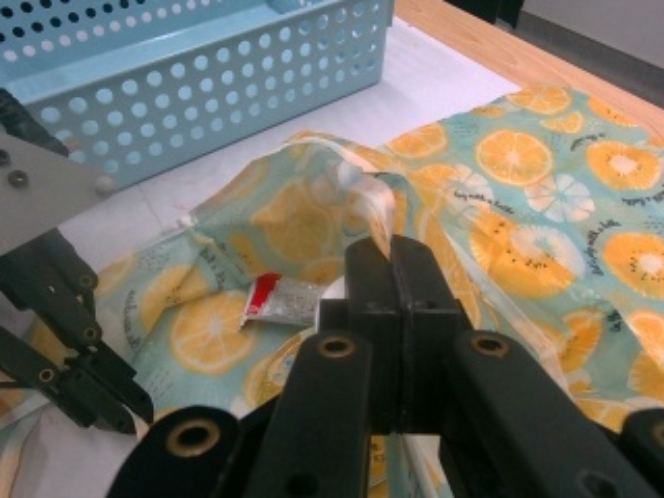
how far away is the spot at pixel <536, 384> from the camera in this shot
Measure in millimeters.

61 millimeters.

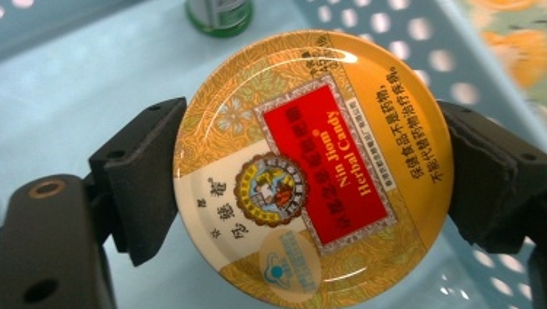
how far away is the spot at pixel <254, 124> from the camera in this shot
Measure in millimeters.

73 millimeters.

